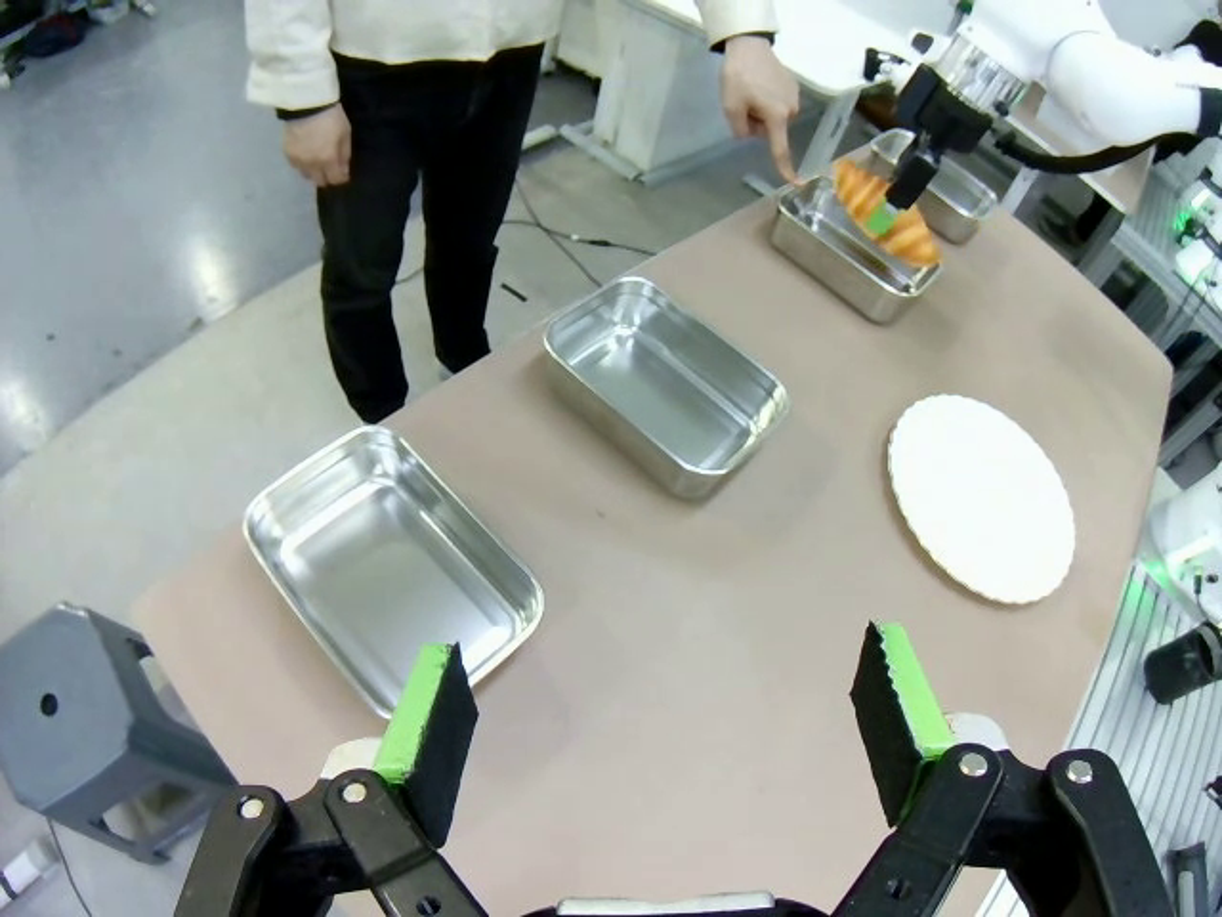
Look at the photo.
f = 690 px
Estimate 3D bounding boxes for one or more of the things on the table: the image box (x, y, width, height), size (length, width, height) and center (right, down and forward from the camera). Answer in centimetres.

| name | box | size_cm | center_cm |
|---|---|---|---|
| rectangular metal tray | [244, 426, 298, 290] | [18.0, 13.0, 4.8] | [-14.8, 7.5, 44.0] |
| rectangular metal tray | [544, 279, 245, 220] | [18.4, 13.7, 5.3] | [3.6, -5.8, 56.1] |

